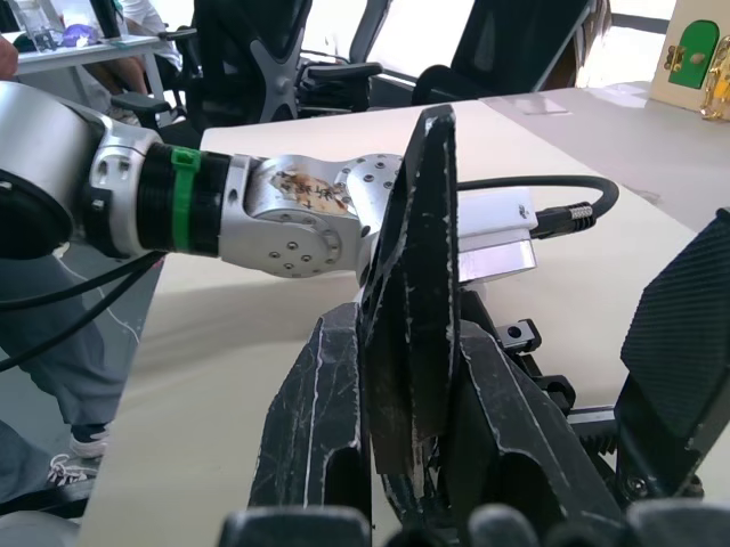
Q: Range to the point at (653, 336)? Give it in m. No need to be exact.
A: Around 0.10m.
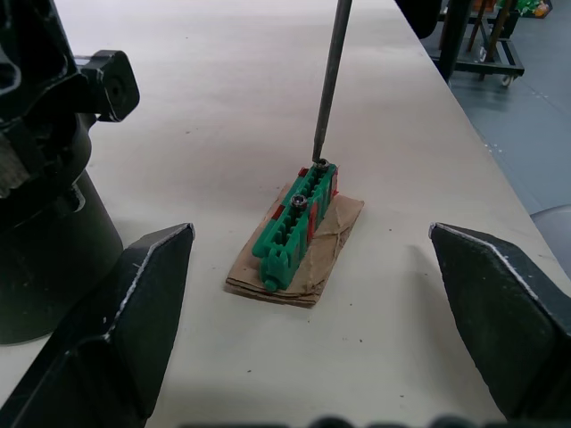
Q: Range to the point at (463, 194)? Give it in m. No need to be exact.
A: Around 0.13m.
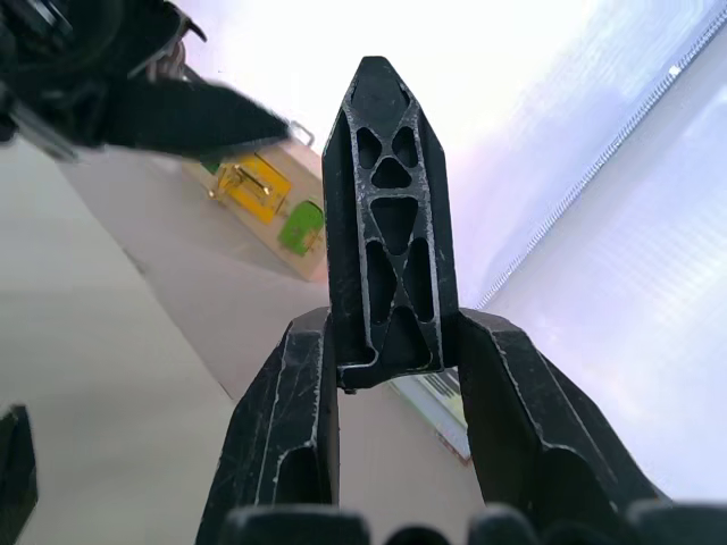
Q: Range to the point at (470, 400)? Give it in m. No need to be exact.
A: Around 0.09m.
